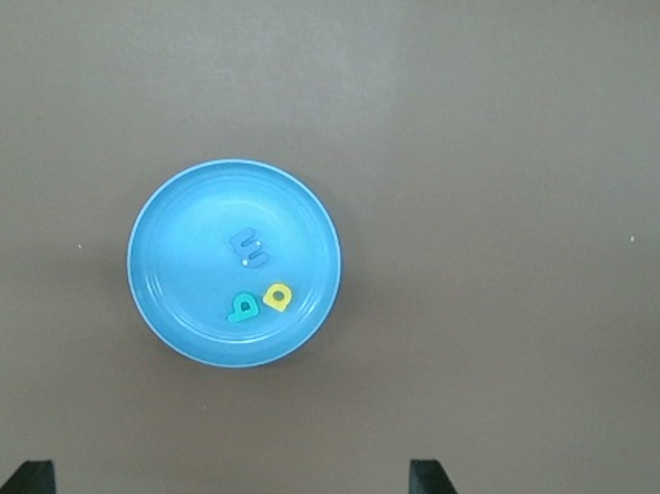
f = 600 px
### How far should you strafe to line up with the round sky-blue plate at (175, 257)? Answer in centimeters.
left: 8.3

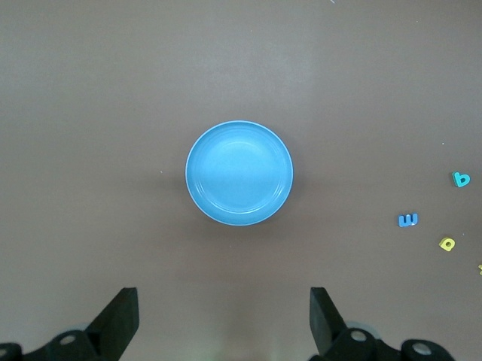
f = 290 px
### How far should you strafe to line up with the blue plate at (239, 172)? Answer in centimeters.
right: 0.3

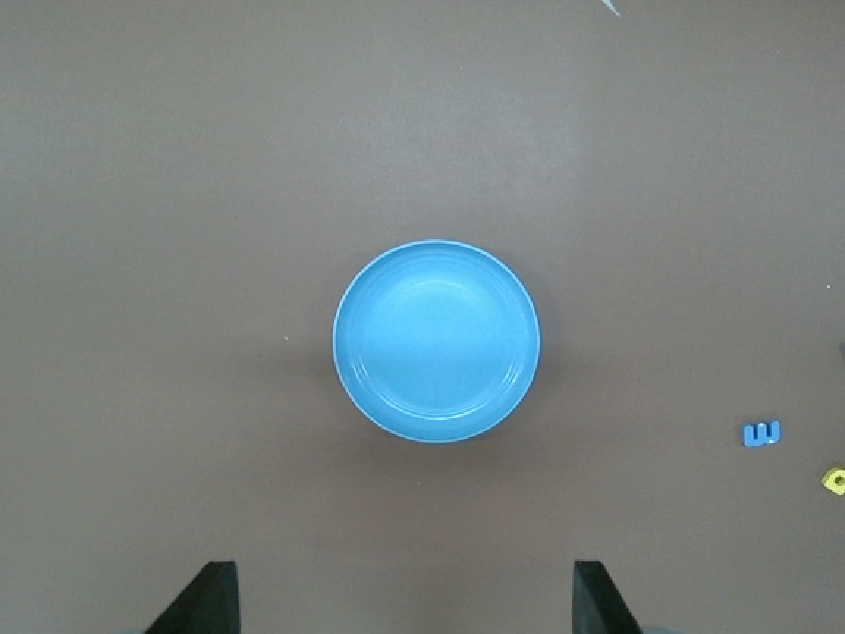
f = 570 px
### How far should you strafe to line up with the blue plate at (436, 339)? Answer in centimeters.
right: 0.3

